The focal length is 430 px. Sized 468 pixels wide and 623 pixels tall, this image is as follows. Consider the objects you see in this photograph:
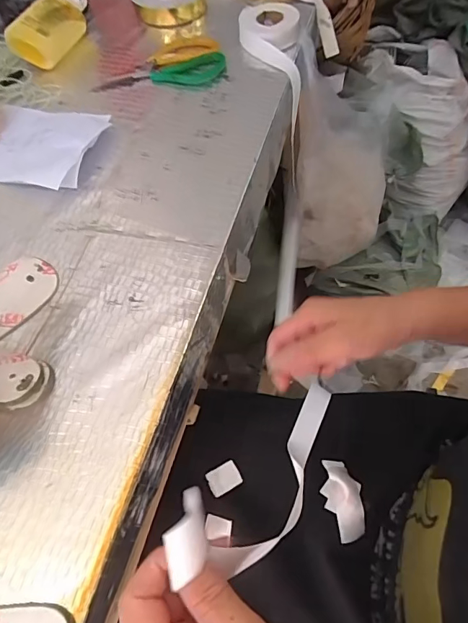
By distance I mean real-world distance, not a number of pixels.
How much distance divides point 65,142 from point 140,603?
0.500 meters

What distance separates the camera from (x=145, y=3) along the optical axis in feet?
2.193

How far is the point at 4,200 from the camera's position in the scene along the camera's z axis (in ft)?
1.704

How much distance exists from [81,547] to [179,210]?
0.329 m

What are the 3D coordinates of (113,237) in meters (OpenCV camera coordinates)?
(-0.128, -0.081, 0.481)

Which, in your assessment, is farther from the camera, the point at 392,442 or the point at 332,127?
the point at 332,127

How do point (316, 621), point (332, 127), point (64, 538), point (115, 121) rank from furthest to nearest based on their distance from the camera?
point (332, 127), point (115, 121), point (316, 621), point (64, 538)

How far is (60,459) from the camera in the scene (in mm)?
369

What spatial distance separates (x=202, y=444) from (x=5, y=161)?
413 mm

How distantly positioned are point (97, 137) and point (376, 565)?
0.573m

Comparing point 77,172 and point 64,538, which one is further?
point 77,172

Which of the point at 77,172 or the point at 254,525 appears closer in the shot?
the point at 254,525

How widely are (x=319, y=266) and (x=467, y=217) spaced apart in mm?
687

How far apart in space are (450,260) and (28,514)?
1212mm

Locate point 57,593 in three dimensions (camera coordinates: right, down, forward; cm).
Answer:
(-12.2, 19.8, 32.3)

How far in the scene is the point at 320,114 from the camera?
2.409 feet

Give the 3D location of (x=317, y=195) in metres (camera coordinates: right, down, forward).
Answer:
(0.164, -0.226, 0.819)

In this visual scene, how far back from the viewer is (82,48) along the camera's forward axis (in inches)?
26.14

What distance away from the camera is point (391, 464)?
0.444 metres

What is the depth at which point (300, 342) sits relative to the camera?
13.84 inches

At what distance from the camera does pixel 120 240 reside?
476 mm

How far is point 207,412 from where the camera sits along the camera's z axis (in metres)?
0.476

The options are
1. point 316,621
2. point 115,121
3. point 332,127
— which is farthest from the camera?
point 332,127
